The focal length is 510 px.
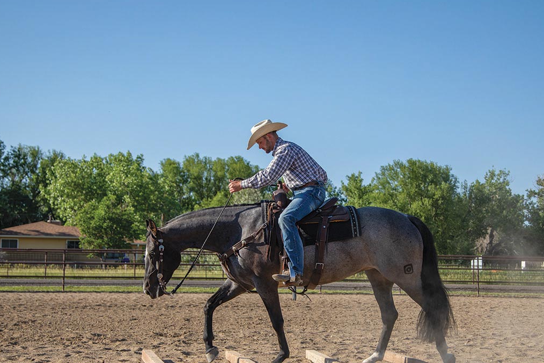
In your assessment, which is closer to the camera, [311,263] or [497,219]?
[311,263]

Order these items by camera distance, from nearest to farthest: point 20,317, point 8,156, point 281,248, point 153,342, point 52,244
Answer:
point 281,248 → point 153,342 → point 20,317 → point 52,244 → point 8,156

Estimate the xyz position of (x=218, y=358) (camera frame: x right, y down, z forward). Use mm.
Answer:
(-720, 2369, 6759)

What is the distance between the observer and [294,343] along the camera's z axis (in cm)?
812

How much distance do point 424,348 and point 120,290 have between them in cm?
1196

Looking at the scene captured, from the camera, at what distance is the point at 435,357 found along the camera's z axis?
23.1ft

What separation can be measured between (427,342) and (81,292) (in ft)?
43.4

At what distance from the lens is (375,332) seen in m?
9.52

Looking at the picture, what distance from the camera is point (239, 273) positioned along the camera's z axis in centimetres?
601

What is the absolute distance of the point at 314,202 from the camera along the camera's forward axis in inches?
238

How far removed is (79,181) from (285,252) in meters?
45.1

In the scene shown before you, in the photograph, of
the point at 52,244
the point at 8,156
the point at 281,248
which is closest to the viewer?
the point at 281,248

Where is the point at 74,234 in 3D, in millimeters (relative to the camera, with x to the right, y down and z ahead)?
(-17275, 4669, 43984)

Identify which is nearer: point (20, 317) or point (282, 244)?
point (282, 244)

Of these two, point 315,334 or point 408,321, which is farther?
point 408,321

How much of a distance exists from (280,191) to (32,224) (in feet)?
154

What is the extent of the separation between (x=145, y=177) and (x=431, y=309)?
1738 inches

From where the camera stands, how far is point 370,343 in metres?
8.19

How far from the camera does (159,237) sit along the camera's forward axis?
20.7 feet

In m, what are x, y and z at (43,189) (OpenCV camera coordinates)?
(-25.91, 0.89, 57.10)

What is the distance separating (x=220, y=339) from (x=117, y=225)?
36.0m

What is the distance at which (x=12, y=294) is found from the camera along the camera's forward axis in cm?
1526

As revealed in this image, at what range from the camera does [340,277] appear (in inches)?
241
